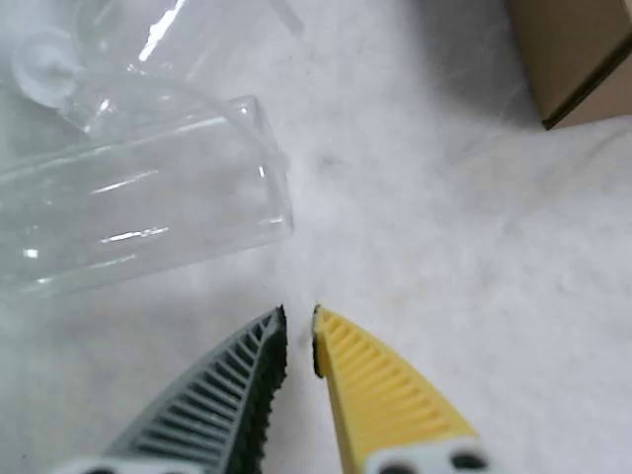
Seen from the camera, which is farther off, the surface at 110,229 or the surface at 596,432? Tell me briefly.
It's the surface at 110,229.

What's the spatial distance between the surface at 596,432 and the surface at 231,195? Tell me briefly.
I get 5.7 in.

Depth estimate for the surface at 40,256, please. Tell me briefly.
About 6.9 in from the camera.

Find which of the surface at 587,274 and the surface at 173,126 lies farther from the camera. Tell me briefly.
I think the surface at 173,126.

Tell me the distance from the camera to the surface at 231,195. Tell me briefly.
6.6 in from the camera.

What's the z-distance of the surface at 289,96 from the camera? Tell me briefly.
It's roughly 6.8 in from the lens.

